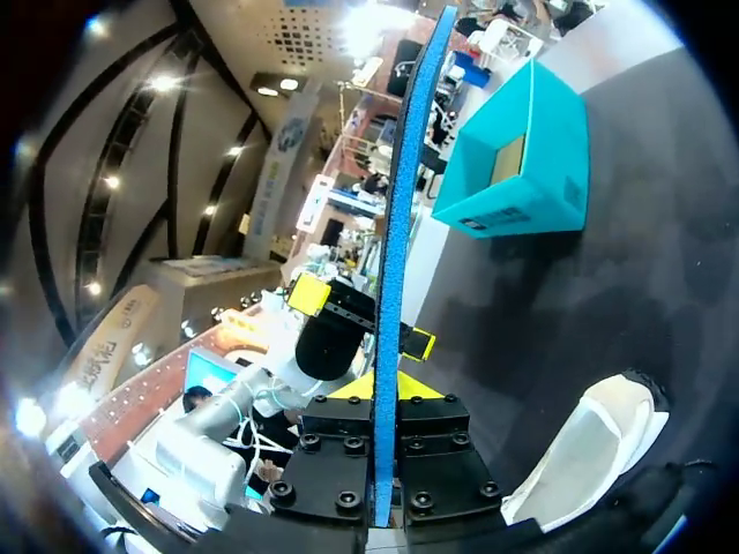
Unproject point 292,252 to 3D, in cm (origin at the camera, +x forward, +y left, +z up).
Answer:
(613.4, 250.1, 84.7)

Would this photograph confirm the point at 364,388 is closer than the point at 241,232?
Yes

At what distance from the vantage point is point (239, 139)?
4510 millimetres

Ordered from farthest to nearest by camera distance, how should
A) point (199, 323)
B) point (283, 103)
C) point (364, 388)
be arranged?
point (283, 103) → point (199, 323) → point (364, 388)

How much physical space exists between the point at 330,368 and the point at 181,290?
17.533 ft

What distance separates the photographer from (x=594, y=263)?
0.779ft

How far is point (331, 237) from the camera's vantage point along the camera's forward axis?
602.8 cm

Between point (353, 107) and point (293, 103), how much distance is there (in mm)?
1597

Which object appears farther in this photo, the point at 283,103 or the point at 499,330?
the point at 283,103

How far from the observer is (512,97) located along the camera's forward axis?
35.6cm

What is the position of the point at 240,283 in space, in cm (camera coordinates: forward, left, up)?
(534.4, 366.2, 1.2)

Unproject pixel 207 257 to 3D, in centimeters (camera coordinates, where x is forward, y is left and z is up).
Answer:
(517.6, 476.8, 69.0)

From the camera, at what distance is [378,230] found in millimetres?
1491

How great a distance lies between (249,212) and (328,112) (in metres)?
3.511

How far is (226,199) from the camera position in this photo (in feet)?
16.970

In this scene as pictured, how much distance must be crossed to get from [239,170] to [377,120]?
388.5cm

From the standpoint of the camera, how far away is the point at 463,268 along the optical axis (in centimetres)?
64.0

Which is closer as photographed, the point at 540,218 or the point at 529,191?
the point at 529,191

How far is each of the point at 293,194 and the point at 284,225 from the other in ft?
3.015

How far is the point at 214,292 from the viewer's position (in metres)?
4.531

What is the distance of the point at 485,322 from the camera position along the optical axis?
0.461 meters

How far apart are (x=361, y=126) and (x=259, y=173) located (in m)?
3.161

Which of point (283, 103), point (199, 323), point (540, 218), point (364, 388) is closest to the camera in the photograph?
point (364, 388)
